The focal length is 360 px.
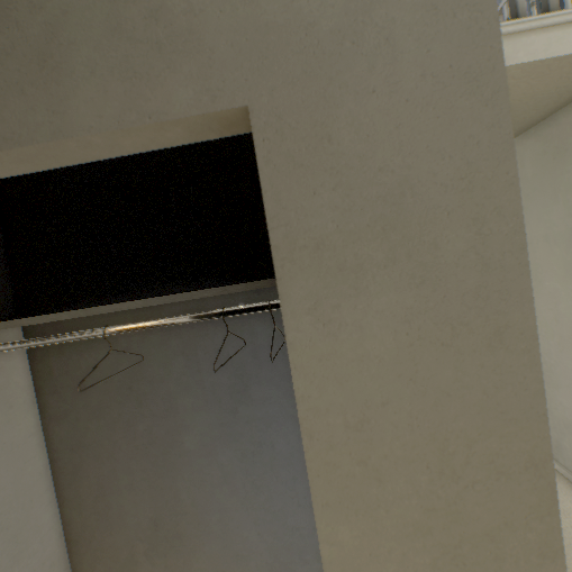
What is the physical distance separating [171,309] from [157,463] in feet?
2.01

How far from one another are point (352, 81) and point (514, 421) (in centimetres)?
66

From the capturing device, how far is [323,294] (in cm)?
64

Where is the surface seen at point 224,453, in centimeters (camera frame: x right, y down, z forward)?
(-24, 65, 139)

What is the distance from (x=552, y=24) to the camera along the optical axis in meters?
1.47

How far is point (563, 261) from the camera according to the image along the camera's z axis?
2.30m

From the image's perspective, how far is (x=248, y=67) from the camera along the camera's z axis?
2.06 ft

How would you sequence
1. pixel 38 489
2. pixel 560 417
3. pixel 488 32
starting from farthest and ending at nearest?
1. pixel 560 417
2. pixel 38 489
3. pixel 488 32

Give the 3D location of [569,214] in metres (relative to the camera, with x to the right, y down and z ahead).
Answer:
(1.74, -0.44, 2.20)

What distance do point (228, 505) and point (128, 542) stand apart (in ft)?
1.44

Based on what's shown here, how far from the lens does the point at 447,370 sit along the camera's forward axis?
63 cm

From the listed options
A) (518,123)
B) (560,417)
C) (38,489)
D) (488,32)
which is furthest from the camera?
(560,417)

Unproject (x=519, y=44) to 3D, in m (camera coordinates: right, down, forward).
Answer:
(0.96, -0.99, 1.49)

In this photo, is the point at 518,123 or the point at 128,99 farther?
the point at 518,123

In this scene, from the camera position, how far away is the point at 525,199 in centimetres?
260

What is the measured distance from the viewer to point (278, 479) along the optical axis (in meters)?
1.38

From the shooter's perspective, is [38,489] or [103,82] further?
[38,489]

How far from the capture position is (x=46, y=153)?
694 mm

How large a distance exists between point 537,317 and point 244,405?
7.91 ft

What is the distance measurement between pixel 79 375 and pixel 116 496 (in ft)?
1.65

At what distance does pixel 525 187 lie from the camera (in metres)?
2.58

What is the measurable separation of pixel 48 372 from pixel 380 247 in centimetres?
141

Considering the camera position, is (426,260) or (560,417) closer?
(426,260)
